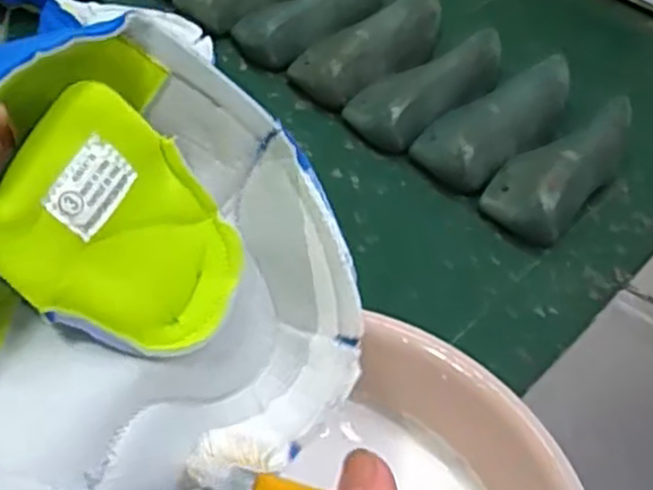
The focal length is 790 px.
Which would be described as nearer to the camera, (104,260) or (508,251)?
(104,260)

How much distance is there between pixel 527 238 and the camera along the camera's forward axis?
2.523 feet

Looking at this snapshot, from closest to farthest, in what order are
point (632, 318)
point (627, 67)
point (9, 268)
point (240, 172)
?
point (9, 268), point (240, 172), point (632, 318), point (627, 67)

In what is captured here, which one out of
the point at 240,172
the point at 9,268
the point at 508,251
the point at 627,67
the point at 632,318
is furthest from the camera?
the point at 627,67

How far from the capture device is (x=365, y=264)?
73.9 centimetres

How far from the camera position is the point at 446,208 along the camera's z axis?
80.2 cm

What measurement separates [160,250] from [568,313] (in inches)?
19.54

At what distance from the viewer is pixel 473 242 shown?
2.538 feet

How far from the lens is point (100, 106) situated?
0.29 metres

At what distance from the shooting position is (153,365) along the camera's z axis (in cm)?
31.4

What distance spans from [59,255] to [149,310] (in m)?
0.04

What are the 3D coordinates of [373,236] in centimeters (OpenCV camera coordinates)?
(4.5, -0.8, 76.3)

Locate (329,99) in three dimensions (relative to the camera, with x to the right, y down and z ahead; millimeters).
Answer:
(3, -162, 882)

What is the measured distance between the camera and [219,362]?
0.34m

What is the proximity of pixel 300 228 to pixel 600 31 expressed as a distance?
34.48 inches

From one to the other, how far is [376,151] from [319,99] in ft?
0.31

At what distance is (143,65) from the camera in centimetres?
31.0

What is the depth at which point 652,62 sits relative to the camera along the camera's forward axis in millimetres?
1049

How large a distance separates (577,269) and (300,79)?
14.48 inches

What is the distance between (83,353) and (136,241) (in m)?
0.05

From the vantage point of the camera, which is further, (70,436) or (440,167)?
(440,167)

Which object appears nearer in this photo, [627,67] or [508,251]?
[508,251]

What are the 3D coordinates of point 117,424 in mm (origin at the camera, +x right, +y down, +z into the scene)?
(-79, 68, 299)
